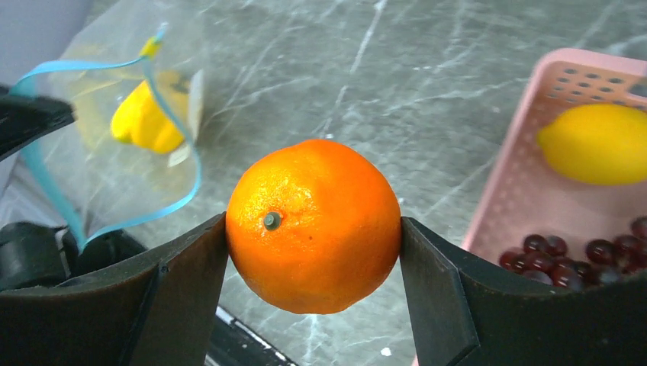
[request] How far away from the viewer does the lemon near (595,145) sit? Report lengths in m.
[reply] Estimated at 0.249 meters.
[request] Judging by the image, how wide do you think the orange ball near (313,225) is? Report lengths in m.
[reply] 0.069 meters
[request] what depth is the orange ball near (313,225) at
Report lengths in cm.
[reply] 11.5 centimeters from the camera.
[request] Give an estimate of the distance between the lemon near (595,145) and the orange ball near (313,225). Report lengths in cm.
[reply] roughly 25.1 centimeters
